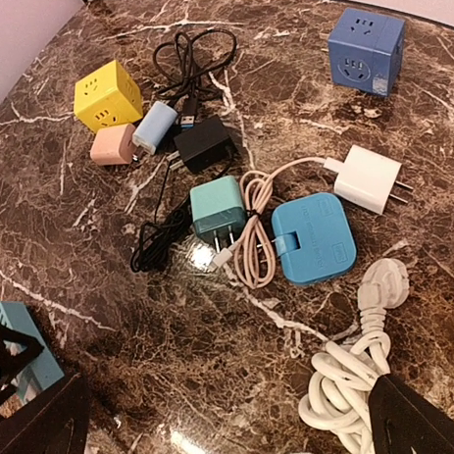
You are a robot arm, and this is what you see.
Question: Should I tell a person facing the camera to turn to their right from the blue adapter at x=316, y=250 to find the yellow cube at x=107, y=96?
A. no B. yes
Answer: B. yes

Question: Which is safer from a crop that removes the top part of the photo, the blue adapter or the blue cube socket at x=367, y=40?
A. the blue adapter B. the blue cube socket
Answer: A. the blue adapter

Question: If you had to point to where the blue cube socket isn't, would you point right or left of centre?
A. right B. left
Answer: B. left

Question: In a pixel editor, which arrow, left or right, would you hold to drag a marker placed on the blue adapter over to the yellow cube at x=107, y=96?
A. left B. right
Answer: A. left

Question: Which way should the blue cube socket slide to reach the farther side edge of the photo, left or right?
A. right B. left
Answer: B. left

